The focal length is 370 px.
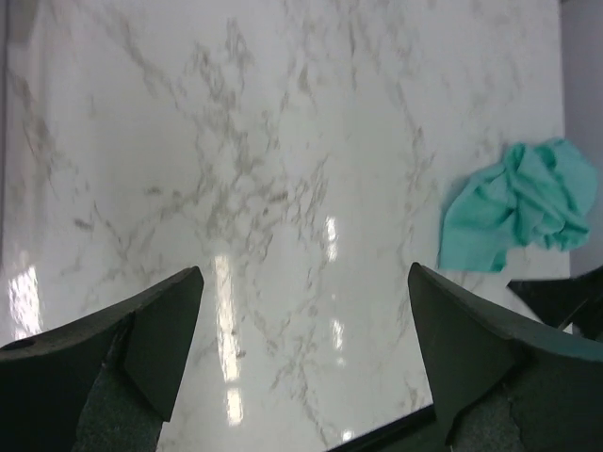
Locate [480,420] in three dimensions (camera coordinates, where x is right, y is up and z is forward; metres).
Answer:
(0.042, -0.046, 0.087)

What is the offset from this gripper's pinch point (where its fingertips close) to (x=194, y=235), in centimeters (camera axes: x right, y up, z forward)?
(-10.6, 1.0, 20.5)

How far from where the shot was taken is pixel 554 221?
61.1 cm

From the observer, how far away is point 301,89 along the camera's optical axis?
415 millimetres

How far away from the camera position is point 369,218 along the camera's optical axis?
1.519 feet

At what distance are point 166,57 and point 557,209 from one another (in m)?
0.619

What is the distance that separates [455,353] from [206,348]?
12.00 inches

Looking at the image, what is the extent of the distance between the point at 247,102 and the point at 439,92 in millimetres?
301

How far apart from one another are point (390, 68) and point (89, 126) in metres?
0.364

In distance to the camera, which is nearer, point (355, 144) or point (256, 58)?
point (256, 58)

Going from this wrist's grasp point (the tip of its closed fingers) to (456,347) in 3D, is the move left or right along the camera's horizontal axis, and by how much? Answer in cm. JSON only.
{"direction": "right", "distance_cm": 4.3}

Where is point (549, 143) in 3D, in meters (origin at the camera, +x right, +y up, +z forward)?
(0.406, 0.140, 0.610)

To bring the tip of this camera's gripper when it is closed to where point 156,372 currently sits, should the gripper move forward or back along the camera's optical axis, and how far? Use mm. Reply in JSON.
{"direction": "back", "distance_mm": 45}

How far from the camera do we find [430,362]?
0.123 metres

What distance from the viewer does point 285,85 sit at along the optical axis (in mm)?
405

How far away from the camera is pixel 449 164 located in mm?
540

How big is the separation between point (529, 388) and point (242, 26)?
40.7cm

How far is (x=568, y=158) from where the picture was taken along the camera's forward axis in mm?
603

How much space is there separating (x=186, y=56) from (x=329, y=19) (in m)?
0.185

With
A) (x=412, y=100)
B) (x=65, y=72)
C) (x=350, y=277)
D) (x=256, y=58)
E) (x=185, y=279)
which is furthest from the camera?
(x=412, y=100)

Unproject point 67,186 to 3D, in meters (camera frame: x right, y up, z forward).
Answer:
(-0.198, 0.034, 0.302)

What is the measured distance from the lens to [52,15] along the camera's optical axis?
29.7 cm

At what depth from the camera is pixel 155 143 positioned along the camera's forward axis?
0.337m

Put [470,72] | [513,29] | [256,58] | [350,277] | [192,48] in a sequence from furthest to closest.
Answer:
[513,29] → [470,72] → [350,277] → [256,58] → [192,48]

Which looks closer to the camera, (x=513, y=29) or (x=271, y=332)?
(x=271, y=332)

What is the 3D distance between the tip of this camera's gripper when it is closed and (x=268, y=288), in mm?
252

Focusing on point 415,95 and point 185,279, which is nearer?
point 185,279
